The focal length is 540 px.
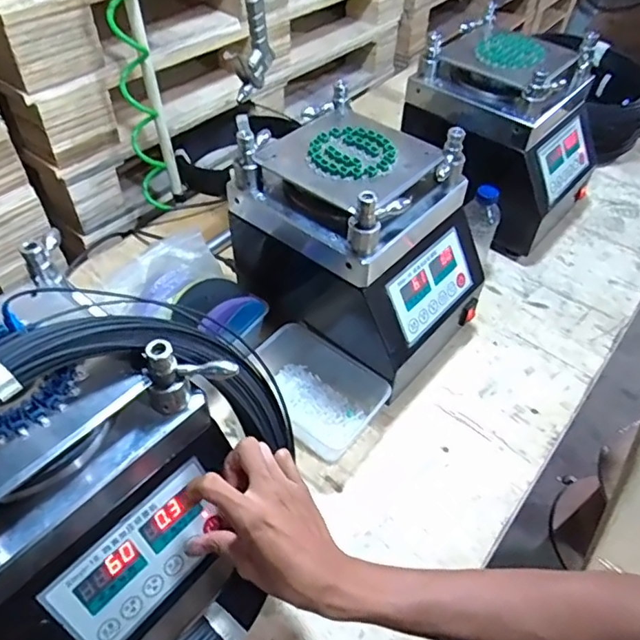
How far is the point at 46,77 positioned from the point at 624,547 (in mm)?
1159

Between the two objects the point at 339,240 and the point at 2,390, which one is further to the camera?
the point at 339,240

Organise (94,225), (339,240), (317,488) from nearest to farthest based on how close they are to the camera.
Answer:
(339,240)
(317,488)
(94,225)

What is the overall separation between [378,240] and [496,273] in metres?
0.42

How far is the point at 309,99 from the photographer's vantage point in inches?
55.70

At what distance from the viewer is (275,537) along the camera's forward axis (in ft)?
1.41

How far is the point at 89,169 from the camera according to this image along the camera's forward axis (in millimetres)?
965

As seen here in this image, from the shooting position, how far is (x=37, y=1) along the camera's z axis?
2.601 feet

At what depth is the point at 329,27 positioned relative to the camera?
1.52 meters

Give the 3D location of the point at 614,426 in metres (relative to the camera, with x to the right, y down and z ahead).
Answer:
(0.968, 0.349, 1.774)

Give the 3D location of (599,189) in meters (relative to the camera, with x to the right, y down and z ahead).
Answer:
(0.585, -0.274, 1.136)

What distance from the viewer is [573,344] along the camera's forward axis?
2.748ft

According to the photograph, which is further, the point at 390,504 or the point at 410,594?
the point at 390,504

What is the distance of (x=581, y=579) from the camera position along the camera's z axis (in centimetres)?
42.2

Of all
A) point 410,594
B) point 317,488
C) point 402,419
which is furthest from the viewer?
point 402,419

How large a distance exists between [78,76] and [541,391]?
869 mm

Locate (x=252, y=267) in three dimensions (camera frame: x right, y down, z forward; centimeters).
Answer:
(-9.7, -7.5, 78.4)

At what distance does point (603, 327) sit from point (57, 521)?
31.91 inches

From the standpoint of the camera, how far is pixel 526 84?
0.79m

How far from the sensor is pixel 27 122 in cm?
89.7

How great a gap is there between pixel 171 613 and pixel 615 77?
1367 millimetres

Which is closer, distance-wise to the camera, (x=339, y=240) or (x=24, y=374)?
(x=24, y=374)

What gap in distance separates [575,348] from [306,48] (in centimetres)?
94.7
